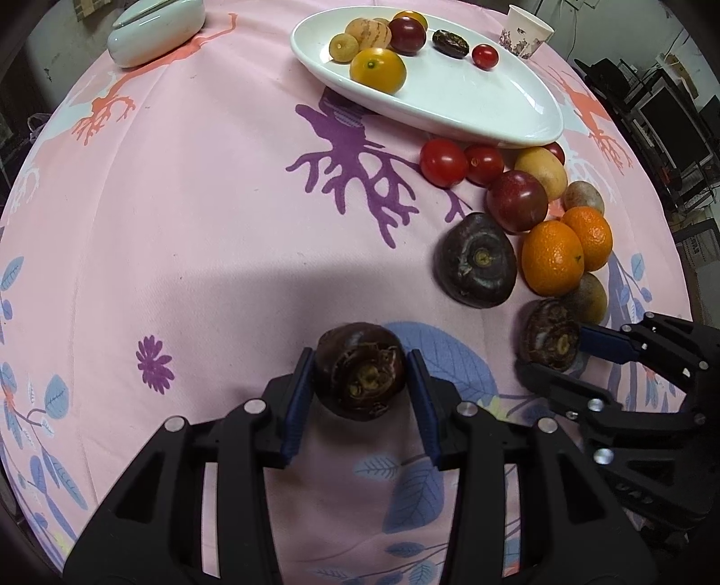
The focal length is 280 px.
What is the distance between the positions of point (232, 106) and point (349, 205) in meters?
0.125

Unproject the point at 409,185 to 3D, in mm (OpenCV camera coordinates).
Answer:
(29, -59, 152)

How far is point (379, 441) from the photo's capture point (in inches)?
4.61

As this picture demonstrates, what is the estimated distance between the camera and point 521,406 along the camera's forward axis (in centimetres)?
12.9

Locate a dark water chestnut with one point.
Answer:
(360, 371)

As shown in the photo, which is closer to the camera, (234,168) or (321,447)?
(321,447)

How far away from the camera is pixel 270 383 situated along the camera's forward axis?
9.5cm

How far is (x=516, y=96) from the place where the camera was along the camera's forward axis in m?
0.205

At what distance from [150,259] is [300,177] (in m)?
0.100

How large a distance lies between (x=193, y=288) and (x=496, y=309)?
0.164m

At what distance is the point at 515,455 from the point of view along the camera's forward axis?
6.3 centimetres

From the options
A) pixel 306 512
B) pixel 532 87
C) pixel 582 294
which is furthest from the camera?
pixel 532 87

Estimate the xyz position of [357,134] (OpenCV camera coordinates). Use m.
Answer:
(-0.002, -0.098, 0.160)

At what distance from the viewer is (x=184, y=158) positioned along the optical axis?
14.1cm

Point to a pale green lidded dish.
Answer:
(152,29)

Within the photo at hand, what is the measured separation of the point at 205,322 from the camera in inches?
4.70

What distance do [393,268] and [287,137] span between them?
106 millimetres

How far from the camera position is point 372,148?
0.511 feet

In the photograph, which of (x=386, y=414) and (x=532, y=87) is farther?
(x=532, y=87)
